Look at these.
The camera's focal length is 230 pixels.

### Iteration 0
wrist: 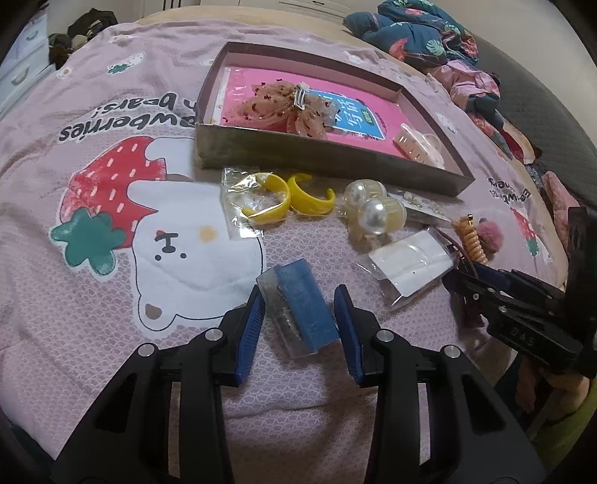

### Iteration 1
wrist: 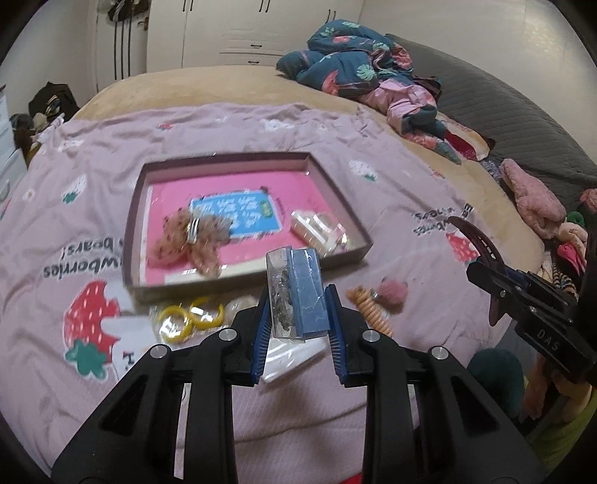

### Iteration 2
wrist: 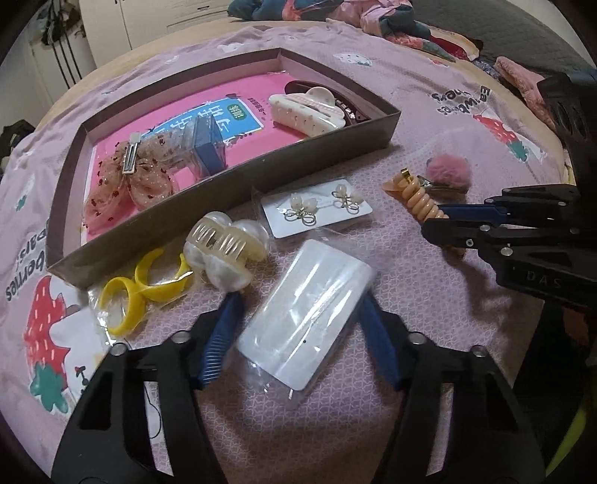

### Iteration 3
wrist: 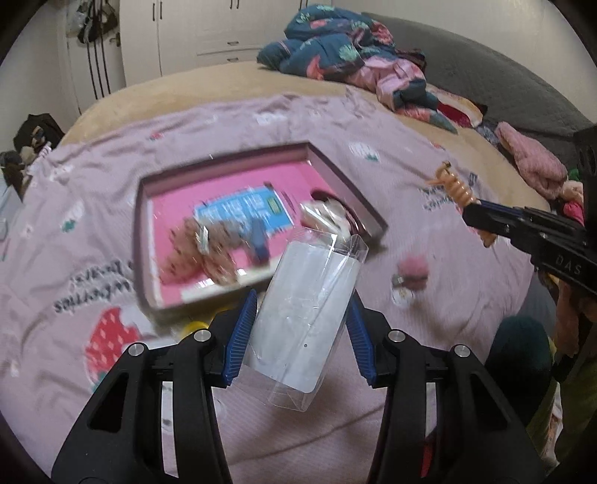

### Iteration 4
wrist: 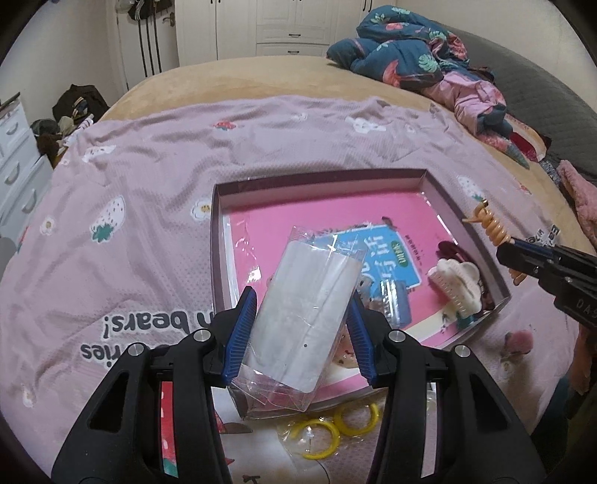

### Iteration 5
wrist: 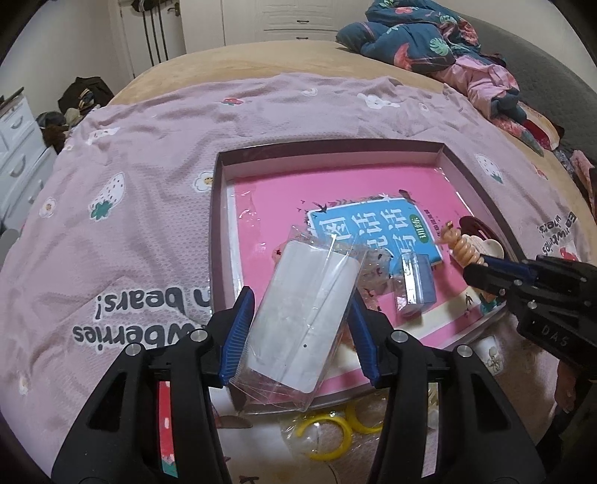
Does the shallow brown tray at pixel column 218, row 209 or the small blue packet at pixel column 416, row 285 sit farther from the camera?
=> shallow brown tray
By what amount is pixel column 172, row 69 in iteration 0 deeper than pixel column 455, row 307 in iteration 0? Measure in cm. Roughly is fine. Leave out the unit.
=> 5
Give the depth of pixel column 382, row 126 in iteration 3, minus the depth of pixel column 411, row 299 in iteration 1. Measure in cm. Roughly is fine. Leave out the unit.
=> 29
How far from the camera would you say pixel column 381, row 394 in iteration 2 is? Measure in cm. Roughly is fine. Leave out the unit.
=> 9
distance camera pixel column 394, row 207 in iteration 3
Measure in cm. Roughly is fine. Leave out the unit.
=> 35
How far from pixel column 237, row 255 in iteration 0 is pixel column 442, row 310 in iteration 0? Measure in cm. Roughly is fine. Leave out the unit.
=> 15
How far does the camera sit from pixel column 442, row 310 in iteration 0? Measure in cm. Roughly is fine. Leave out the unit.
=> 15
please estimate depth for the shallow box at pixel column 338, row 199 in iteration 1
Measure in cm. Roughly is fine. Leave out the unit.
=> 36
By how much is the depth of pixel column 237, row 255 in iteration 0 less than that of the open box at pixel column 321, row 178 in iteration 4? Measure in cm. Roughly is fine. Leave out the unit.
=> 15
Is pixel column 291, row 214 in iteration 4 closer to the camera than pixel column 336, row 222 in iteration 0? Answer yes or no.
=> No
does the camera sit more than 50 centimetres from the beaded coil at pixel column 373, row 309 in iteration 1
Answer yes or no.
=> No
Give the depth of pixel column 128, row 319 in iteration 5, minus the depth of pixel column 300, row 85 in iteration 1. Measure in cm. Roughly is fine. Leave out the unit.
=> -90
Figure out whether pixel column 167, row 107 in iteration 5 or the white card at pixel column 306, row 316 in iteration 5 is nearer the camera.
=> white card at pixel column 306, row 316 in iteration 5
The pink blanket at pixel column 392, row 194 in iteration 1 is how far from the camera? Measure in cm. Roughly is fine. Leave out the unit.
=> 43
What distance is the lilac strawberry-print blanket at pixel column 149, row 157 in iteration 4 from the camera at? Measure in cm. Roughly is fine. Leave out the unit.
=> 31
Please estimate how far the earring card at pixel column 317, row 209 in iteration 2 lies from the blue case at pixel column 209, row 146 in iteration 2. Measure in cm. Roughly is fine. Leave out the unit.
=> 9
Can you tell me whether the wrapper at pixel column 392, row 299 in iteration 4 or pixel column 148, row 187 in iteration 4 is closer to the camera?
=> wrapper at pixel column 392, row 299 in iteration 4
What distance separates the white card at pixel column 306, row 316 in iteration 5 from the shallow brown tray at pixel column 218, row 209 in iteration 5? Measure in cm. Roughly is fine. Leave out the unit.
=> 13
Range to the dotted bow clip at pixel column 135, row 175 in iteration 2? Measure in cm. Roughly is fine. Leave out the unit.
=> 13
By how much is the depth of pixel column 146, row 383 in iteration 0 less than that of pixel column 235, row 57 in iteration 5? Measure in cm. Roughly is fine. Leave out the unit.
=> 67
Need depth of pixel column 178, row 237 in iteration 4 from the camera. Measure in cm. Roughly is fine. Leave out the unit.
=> 23
